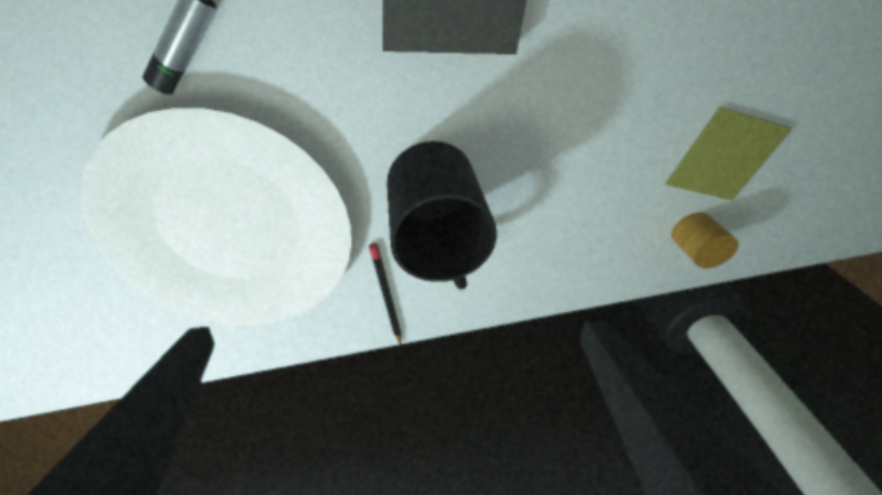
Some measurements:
Does the mug near (437, 225) lie closer than 69 cm to the tips of the claw? Write 1 for yes and 0 for no.
1
In the left-right direction, how far is the plate near (216, 216) from the fingers? Round it. Reply in plain English.
The lateral shift required before the jaws line up with the plate near (216, 216) is 16 cm left.
In image terms, is the tile near (728, 153) left of the end effector? Write 1 for yes and 0 for no.
0
After a 34 cm push forward along its pointing axis, is the end effector still shy of the pencil near (386, 289)? Write 1 for yes and 0 for no.
0
